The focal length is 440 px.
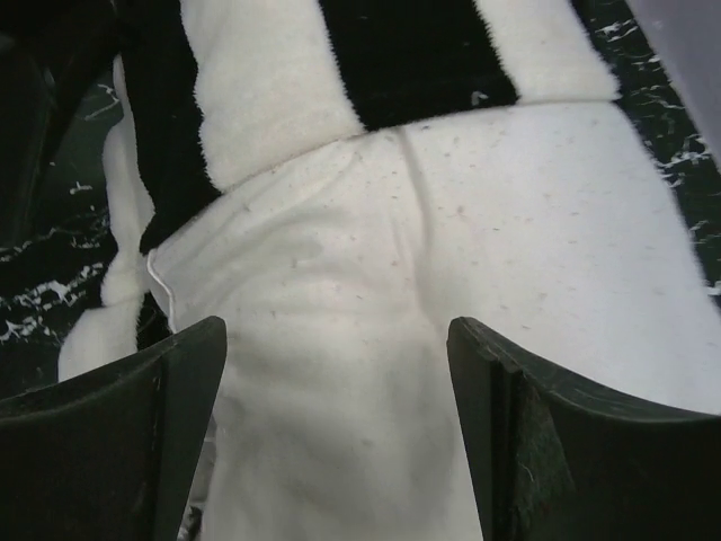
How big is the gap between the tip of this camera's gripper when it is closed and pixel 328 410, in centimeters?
2.9

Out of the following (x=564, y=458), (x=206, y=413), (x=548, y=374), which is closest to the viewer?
(x=564, y=458)

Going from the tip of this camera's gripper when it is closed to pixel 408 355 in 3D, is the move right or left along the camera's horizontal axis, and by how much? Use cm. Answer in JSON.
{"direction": "right", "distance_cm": 2.5}

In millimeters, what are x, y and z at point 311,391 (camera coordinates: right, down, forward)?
(-17, 40, 152)

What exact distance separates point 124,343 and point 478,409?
0.684ft

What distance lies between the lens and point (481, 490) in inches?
4.57

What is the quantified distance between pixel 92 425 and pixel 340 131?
12.8 cm

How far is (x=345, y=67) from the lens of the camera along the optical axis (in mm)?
170

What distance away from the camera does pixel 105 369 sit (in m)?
0.095

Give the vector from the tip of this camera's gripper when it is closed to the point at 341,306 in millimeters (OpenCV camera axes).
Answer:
(1, -6, 8)

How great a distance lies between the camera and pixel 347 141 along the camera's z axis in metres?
0.169

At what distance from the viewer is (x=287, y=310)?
0.159 metres

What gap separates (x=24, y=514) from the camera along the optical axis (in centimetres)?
6.0

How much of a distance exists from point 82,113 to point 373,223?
0.324m

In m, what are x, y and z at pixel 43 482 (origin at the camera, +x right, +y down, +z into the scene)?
(-0.044, 0.029, 0.061)

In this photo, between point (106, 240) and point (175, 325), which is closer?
point (175, 325)

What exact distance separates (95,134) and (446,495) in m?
0.370

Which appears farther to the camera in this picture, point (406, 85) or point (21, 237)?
point (21, 237)

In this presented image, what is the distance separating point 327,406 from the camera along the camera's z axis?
0.150 metres

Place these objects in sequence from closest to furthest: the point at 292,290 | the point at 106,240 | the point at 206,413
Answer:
the point at 206,413 < the point at 292,290 < the point at 106,240

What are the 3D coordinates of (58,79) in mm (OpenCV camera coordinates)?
(-129, -83, 186)

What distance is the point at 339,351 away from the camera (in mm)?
153

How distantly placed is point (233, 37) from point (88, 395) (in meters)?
0.157

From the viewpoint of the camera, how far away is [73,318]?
31.3cm

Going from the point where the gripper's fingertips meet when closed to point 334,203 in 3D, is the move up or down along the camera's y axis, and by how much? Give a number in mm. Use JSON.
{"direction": "up", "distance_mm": 43}

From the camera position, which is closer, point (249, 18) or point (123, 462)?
point (123, 462)

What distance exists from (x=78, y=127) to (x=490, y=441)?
1.287 feet
